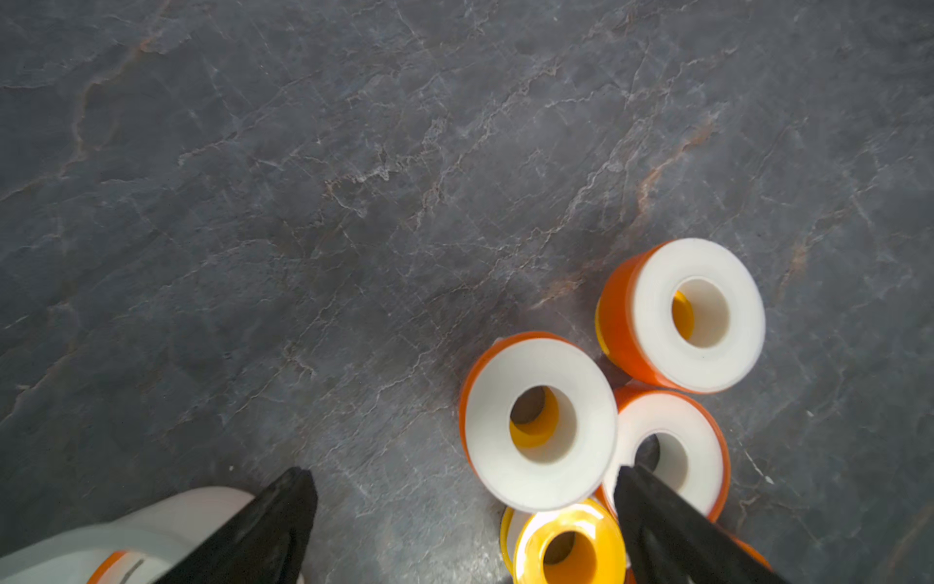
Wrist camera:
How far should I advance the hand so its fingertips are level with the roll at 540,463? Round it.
3cm

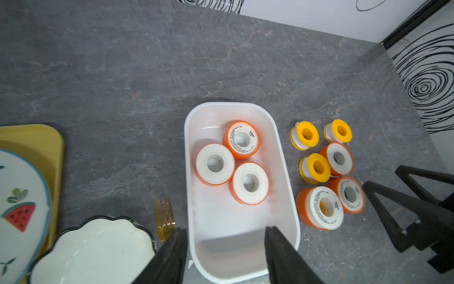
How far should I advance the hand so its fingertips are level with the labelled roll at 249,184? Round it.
17cm

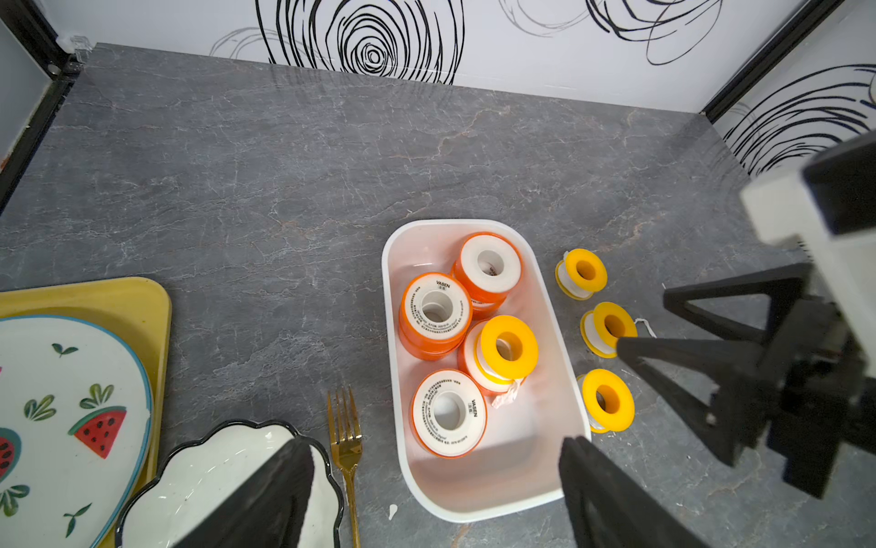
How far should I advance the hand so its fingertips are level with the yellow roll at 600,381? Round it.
18cm

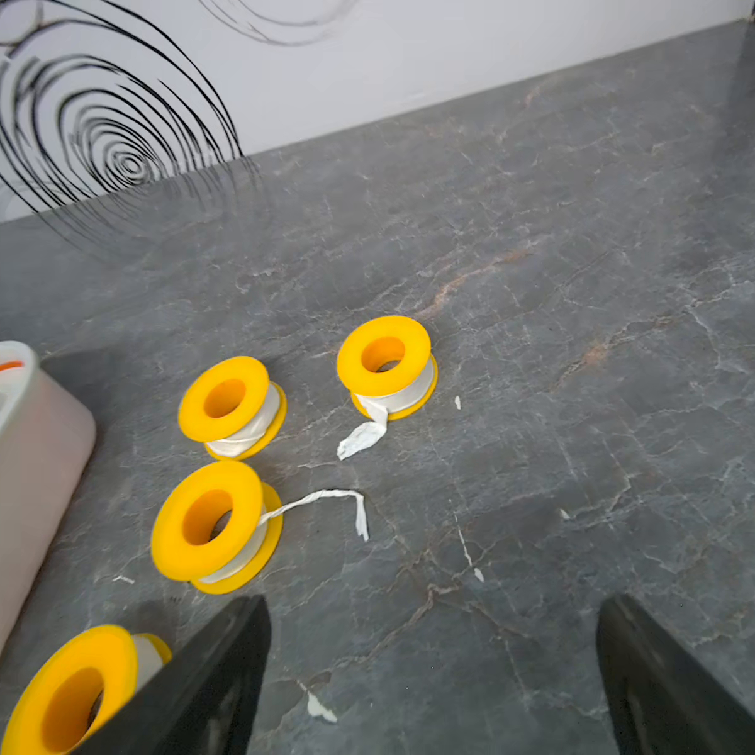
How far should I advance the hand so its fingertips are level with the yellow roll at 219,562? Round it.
8cm

